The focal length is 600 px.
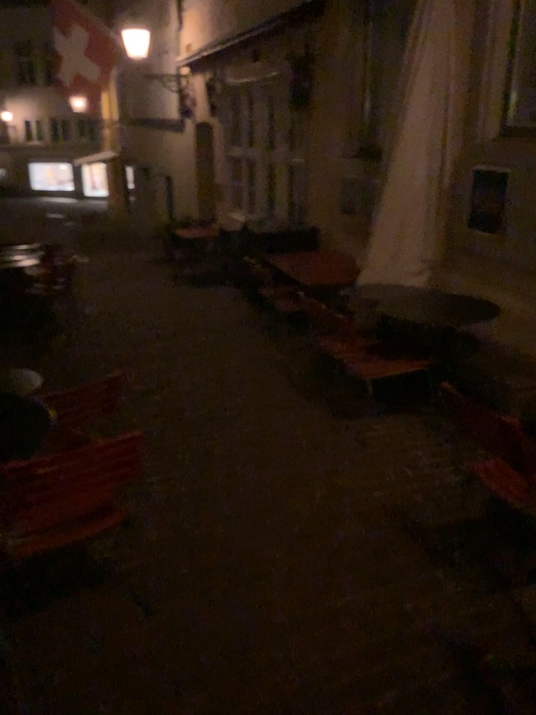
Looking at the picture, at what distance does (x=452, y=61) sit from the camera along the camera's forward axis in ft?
13.5

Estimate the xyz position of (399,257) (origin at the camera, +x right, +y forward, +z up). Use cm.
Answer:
(98, 445, 68)

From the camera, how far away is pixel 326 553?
2512mm

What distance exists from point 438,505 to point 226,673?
1322mm

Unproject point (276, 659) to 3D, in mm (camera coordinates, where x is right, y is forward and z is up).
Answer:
(31, 1969, -1012)

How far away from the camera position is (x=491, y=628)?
2.03 m

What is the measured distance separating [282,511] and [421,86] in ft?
10.1

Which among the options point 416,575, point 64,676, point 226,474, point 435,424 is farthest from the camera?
point 435,424

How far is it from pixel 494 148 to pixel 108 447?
3143 millimetres

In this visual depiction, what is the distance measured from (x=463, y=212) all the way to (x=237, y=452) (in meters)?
2.45

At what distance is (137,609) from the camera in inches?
86.9

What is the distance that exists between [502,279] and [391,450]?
148cm

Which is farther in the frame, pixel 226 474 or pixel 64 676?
pixel 226 474

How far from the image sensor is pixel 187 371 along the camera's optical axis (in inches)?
194

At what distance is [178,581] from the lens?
2371 mm

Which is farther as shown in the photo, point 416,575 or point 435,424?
point 435,424

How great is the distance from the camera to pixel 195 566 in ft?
8.07

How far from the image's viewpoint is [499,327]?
3869 mm

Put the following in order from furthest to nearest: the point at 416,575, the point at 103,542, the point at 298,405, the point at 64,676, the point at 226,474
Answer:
the point at 298,405, the point at 226,474, the point at 103,542, the point at 416,575, the point at 64,676

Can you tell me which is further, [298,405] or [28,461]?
[298,405]

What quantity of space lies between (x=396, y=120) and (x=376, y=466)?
8.22 feet

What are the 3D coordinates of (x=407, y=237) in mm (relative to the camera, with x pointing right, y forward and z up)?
(1025, 4387, 817)

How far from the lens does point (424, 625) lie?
81.1 inches
